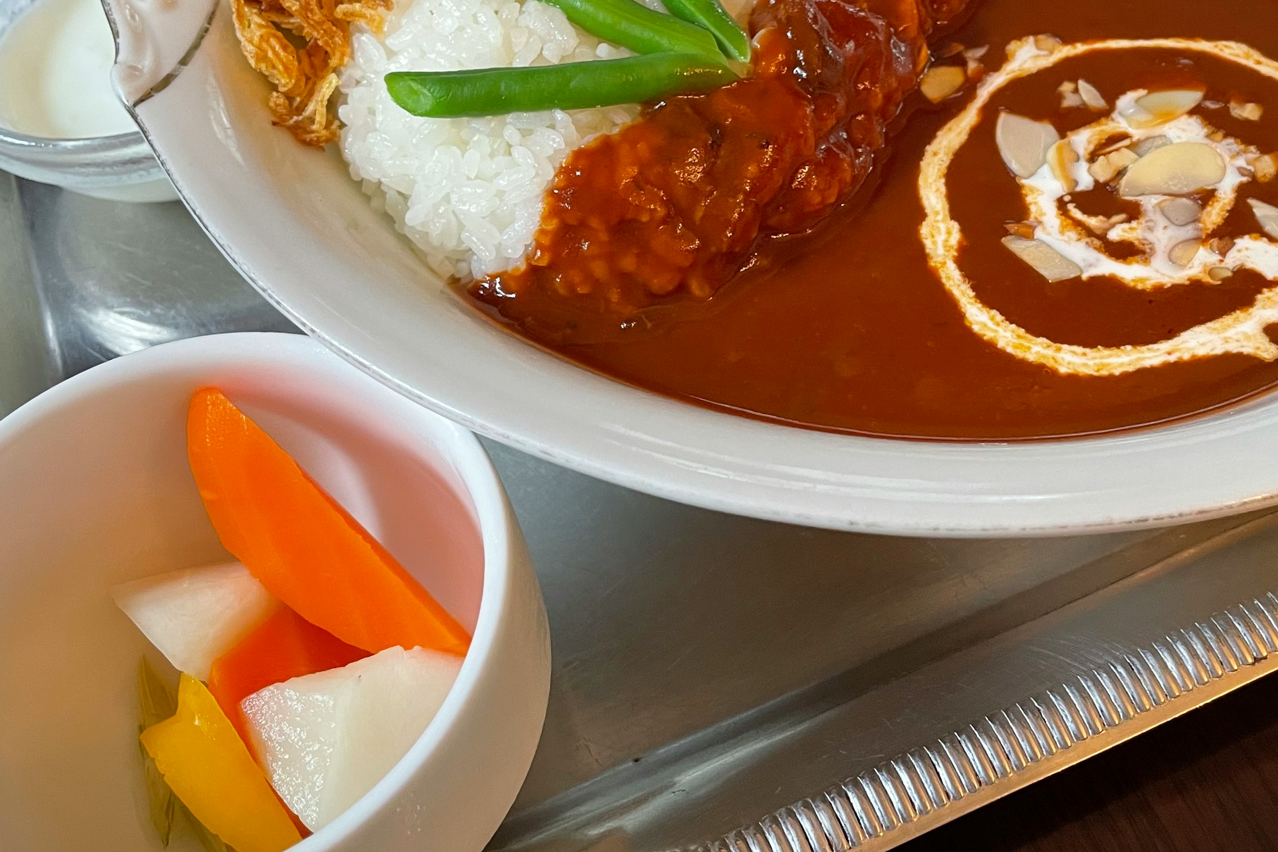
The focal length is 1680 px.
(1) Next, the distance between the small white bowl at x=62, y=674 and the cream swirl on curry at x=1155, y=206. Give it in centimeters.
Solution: about 20 cm
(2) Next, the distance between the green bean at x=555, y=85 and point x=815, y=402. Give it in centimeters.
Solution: about 7 cm
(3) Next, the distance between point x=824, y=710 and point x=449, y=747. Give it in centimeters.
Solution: about 7 cm
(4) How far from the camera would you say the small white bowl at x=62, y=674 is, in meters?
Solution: about 0.24 m
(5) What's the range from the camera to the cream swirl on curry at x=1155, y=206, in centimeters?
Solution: about 32 cm
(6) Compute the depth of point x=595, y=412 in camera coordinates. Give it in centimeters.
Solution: about 25 cm
